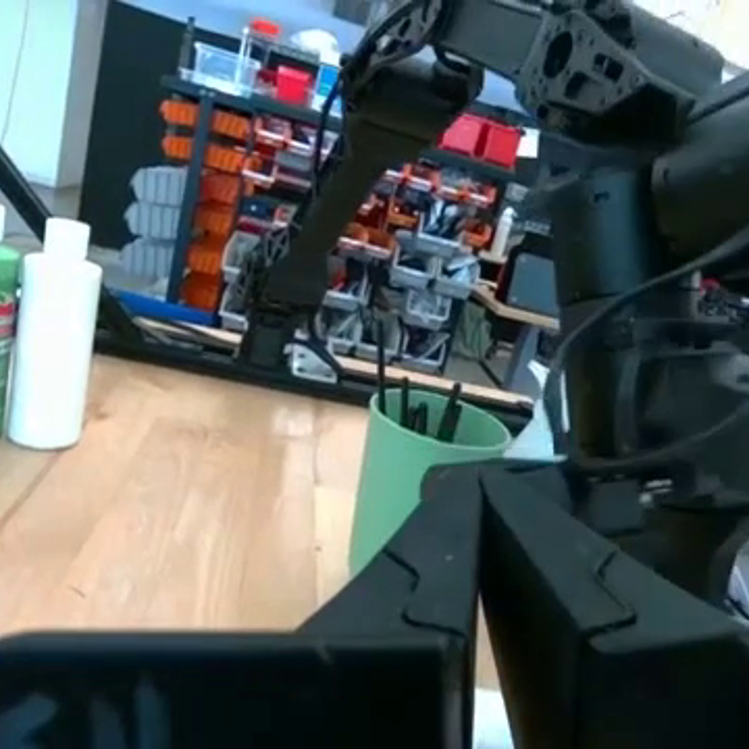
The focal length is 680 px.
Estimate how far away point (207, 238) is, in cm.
253.4
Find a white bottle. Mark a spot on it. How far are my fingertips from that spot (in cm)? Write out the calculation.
Where the fingertips would meet: pixel (472, 494), depth ~ 10.9 cm
White bottle: pixel (59, 277), depth ~ 45.3 cm
Ahead = object depth - fingertip depth = 45.3 - 10.9 = 34.4 cm
Right of the fingertips ~ -24.4 cm
Down from the fingertips ~ -8.6 cm
Total distance = sqrt(ahead**2 + right**2 + down**2) = sqrt(34.4**2 + (-24.4)**2 + (-8.6)**2) = 43.0 cm
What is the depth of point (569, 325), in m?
0.28
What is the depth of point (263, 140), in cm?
227.4
